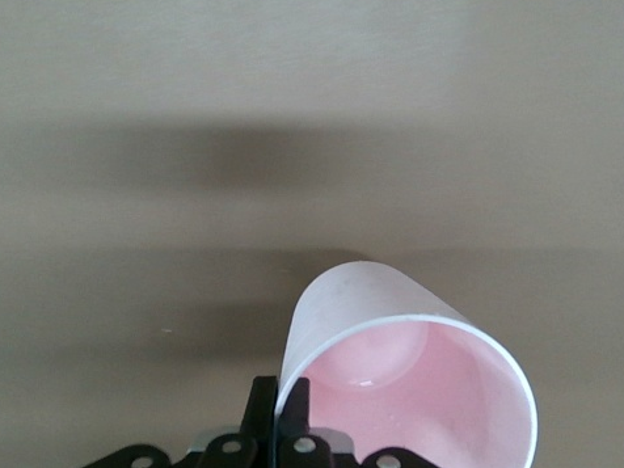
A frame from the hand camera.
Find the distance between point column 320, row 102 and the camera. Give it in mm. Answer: About 217 millimeters.
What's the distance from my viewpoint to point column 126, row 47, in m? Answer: About 0.204 meters.
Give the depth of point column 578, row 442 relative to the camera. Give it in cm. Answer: About 28.3 centimeters.
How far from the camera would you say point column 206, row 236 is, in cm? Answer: About 23.0 centimeters.
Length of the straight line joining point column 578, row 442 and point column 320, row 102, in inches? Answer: About 9.2 inches.
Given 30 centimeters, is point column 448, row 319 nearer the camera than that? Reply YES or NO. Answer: YES.
